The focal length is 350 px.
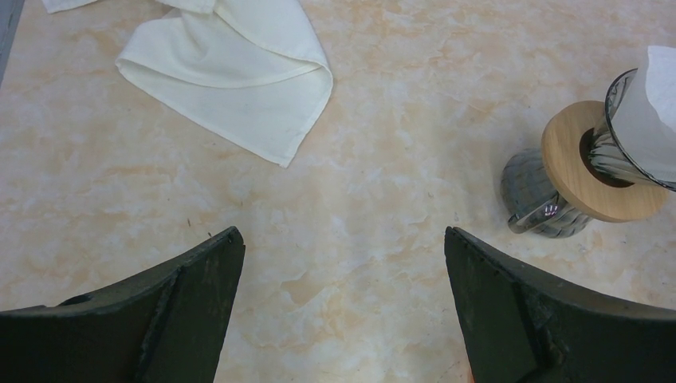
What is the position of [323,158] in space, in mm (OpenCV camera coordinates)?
(-23, -38, 396)

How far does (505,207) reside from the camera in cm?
40.4

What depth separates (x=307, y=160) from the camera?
1.289 feet

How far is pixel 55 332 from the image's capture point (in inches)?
2.04

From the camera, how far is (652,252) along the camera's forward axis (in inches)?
16.08

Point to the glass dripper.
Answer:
[629, 132]

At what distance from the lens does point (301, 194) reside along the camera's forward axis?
37.9 cm

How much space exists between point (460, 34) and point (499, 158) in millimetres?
192

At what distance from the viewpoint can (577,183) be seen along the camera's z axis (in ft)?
0.98

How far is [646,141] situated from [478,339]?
22.9 centimetres

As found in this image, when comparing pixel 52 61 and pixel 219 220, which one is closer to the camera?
pixel 219 220

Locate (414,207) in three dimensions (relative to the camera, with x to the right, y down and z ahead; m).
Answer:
(0.081, 0.018, 0.390)

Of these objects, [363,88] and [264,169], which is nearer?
[264,169]

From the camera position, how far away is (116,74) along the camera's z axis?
1.314 ft

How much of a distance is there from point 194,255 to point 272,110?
0.32 metres

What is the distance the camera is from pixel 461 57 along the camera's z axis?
1.543 feet

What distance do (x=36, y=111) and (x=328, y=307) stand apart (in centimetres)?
38.3

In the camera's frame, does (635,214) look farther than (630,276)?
No
